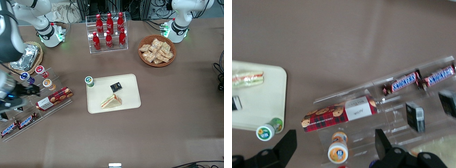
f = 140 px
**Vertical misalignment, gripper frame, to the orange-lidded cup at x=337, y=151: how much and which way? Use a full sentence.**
In the end effector frame, the vertical misalignment between the approach axis and the orange-lidded cup at x=337, y=151 is 6.2 inches down.

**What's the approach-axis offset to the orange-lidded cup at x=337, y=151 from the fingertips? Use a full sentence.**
The fingertips would draw level with the orange-lidded cup at x=337, y=151 after a forward move of 7.6 inches.

